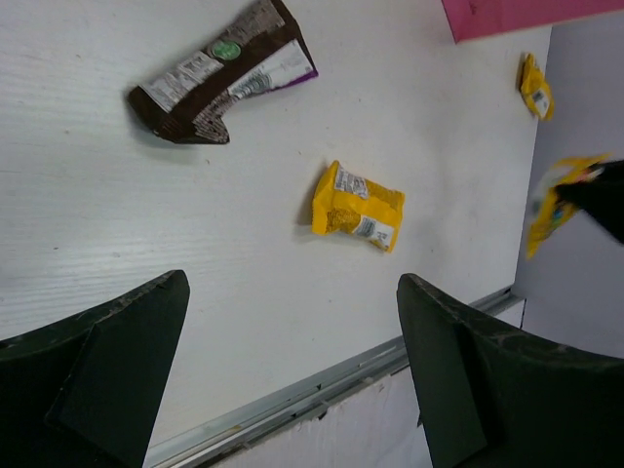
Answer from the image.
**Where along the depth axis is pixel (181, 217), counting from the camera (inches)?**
9.5 inches

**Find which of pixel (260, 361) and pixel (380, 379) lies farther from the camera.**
pixel (380, 379)

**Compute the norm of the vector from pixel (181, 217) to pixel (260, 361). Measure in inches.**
5.4 inches

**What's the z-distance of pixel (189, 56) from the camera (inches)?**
8.9 inches

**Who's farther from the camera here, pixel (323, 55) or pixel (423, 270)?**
pixel (423, 270)

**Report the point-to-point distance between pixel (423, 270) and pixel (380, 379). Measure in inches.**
5.5 inches

